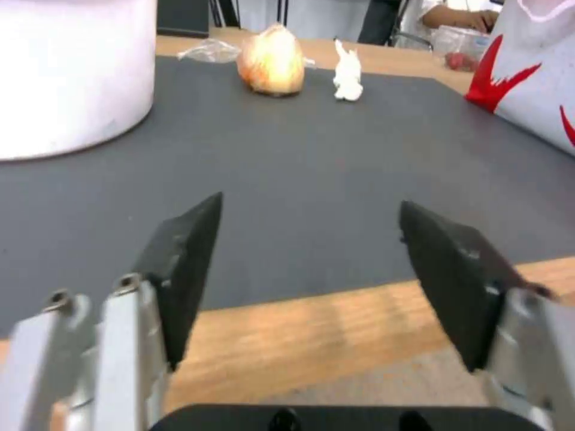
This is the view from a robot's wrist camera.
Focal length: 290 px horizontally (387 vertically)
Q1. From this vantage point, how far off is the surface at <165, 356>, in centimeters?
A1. 9.2 cm

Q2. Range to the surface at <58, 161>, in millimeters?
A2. 214 mm

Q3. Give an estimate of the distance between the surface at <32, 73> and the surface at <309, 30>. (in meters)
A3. 3.310 m

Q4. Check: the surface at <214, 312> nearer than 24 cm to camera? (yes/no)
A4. Yes

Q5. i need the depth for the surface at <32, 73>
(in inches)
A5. 7.2 in

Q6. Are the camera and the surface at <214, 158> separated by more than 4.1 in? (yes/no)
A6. Yes

